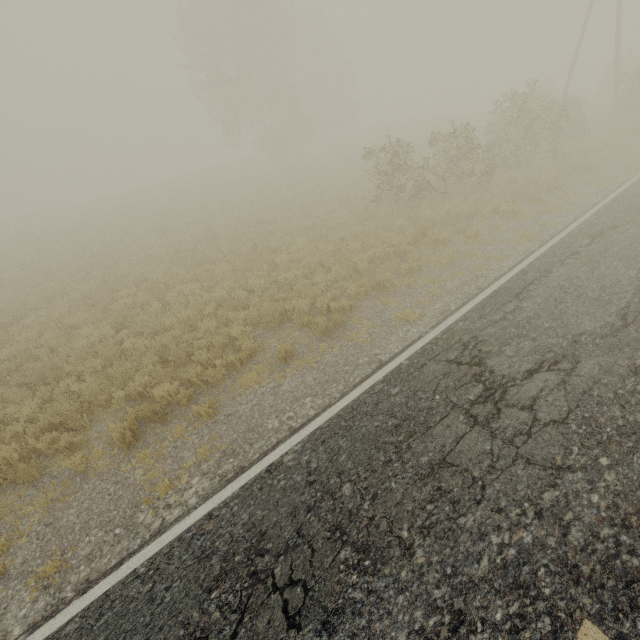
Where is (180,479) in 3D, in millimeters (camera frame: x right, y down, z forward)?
(-2217, 2535, 5086)

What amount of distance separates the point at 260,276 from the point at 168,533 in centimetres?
819

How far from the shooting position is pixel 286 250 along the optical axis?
12820 mm

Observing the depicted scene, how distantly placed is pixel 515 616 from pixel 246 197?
75.0 feet

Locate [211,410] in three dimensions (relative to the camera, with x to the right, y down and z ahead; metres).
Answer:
(-2.01, 1.67, 5.91)

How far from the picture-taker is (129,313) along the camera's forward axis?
32.6 feet

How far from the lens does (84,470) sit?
18.3ft

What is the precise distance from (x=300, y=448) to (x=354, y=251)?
7.82 m

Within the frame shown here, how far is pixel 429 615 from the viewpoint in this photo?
3.04 metres

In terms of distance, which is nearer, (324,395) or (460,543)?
(460,543)

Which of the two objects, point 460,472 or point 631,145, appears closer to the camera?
point 460,472

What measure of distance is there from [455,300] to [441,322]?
110cm

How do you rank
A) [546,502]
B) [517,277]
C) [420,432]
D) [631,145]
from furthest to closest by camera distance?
[631,145]
[517,277]
[420,432]
[546,502]

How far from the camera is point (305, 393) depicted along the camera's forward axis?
613cm

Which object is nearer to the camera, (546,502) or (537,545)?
(537,545)

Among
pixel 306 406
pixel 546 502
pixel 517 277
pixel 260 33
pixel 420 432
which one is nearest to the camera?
pixel 546 502

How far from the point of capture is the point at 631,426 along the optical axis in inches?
163

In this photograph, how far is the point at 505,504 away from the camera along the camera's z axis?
3686 millimetres

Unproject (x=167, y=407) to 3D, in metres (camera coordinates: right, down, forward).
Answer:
(-2.92, 1.67, 6.12)

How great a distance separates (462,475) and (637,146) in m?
20.3
